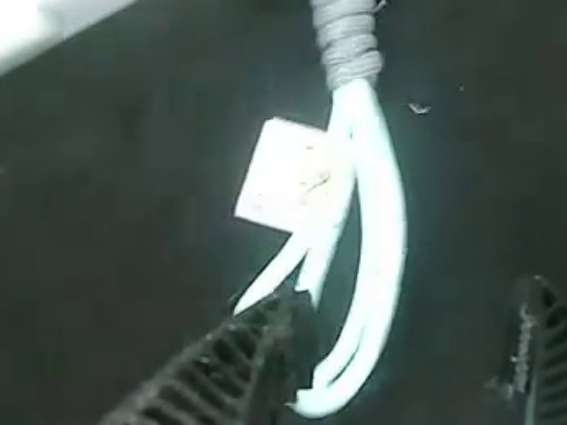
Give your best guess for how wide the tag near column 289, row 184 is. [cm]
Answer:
It measures about 2.5cm.
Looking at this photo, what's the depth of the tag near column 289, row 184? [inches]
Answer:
8.5in from the camera.
